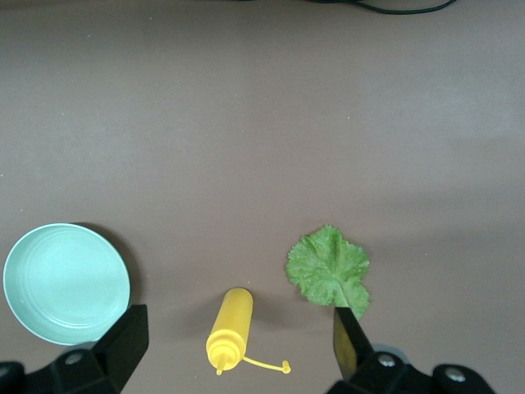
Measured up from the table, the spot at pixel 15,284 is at 1.7 cm.
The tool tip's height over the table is 33.2 cm.
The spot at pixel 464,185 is 0.0 cm above the table.
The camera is 48.7 cm above the table.
